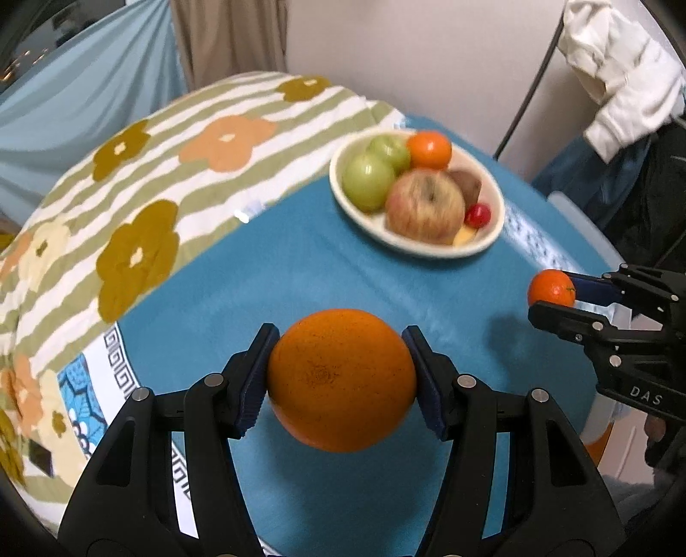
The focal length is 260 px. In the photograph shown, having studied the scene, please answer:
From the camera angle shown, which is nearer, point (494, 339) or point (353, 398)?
point (353, 398)

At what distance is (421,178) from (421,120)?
25.7cm

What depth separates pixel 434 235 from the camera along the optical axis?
204 mm

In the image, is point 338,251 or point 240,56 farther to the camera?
point 240,56

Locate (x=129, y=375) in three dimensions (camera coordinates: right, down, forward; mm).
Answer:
(-195, 104, 166)

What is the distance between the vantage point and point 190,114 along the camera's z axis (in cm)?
70.3

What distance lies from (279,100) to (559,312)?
942mm

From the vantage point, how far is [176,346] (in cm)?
18.9

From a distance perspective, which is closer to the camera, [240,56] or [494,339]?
[494,339]

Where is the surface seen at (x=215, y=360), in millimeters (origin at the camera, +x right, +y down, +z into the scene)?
(-103, 80, 188)

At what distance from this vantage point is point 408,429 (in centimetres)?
16.8

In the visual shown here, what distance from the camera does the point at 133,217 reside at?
1.562 feet

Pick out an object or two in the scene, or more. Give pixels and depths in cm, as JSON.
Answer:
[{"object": "mandarin", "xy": [552, 288], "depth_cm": 12.1}, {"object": "striped floral cover", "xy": [142, 180], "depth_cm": 54.3}, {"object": "plain pale wall", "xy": [407, 51], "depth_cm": 69.0}, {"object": "blue cloth", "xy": [240, 274], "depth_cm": 23.2}]

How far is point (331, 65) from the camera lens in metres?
0.94

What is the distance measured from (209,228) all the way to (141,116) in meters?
1.09

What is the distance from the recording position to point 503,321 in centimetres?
21.7

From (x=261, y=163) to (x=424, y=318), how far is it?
1.807ft

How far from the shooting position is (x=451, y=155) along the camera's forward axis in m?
0.28
